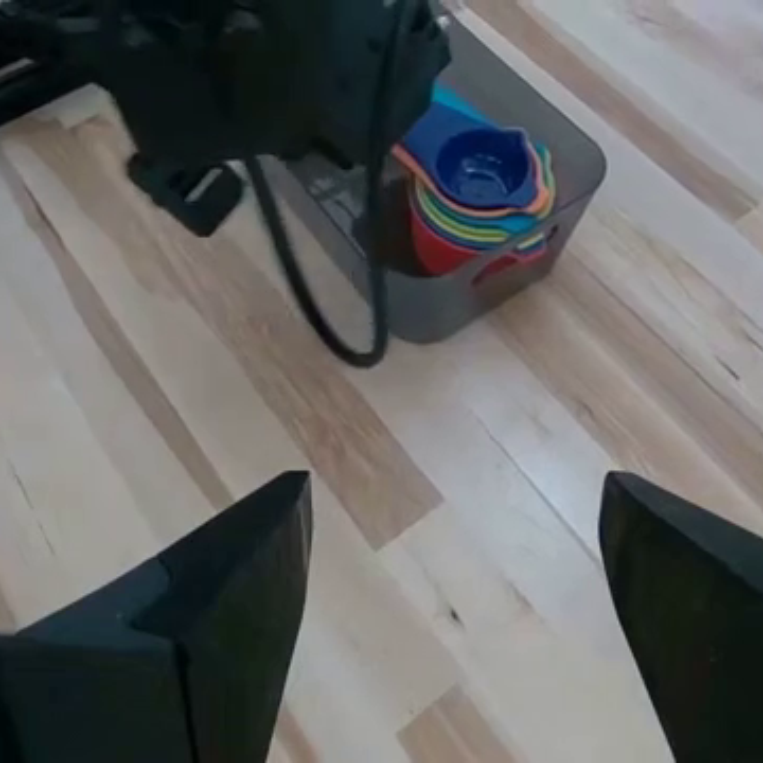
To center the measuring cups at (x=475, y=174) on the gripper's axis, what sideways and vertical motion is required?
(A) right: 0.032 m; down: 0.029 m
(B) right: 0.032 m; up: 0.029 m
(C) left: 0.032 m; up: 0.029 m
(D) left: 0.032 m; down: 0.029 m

B

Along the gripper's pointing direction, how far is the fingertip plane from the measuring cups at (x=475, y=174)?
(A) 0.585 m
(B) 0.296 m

B

